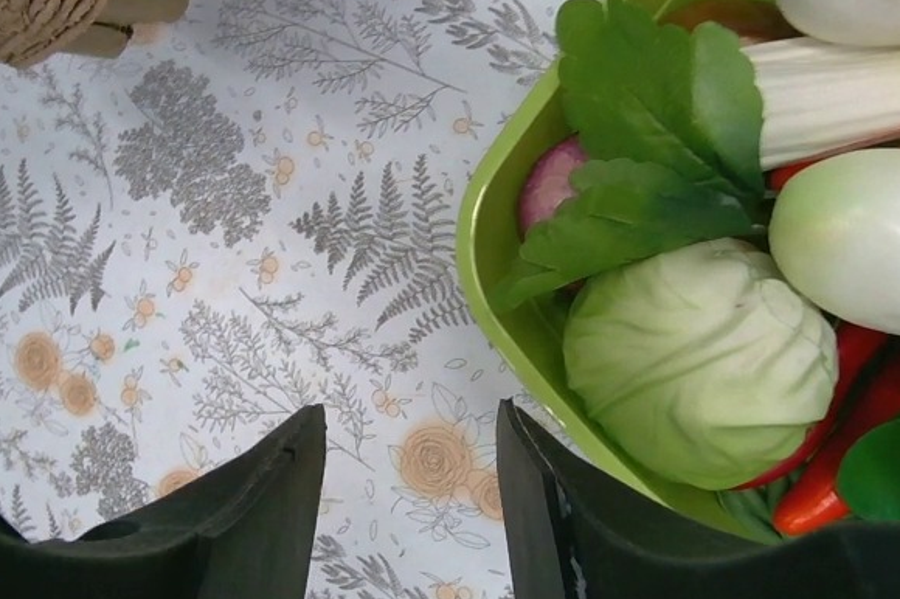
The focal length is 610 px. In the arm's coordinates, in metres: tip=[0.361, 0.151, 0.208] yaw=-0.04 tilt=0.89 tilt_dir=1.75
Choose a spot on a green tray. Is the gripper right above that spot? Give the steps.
Green tray: pixel (525, 334)
Going straight down, the gripper lands at: (509, 372)
Gap right in the image ~ 0.015 m
Gap up in the image ~ 0.021 m
Image right, in the arm's axes = (cos(yaw), sin(yaw)) = (cos(-0.04), sin(-0.04)) = (0.999, -0.040)
Image up, in the arm's axes = (-sin(yaw), cos(yaw)) = (0.040, 0.999)
Move = gap right * image right + gap up * image up = 0.015 * (0.999, -0.040) + 0.021 * (0.040, 0.999) = (0.016, 0.020) m
Target = tip + move = (0.361, 0.151) + (0.016, 0.020) = (0.377, 0.171) m
Distance to move = sqrt(0.016**2 + 0.020**2) = 0.026 m
Lined up (within 0.02 m)? 0.026 >= 0.02, so no
